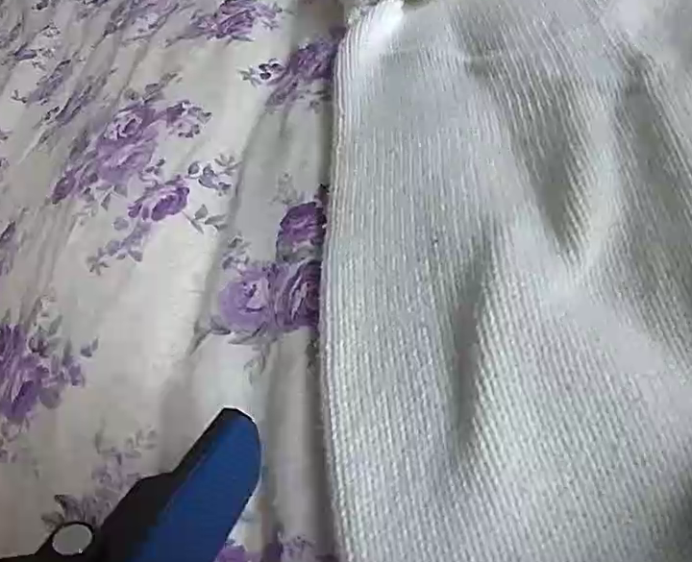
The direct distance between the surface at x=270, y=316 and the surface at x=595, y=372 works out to 0.09 m.
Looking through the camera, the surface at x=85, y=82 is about 0.30 m away.
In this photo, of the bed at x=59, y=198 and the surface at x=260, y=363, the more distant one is the bed at x=59, y=198.
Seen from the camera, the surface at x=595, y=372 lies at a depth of 0.10 m.
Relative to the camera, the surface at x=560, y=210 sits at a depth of 0.13 m.
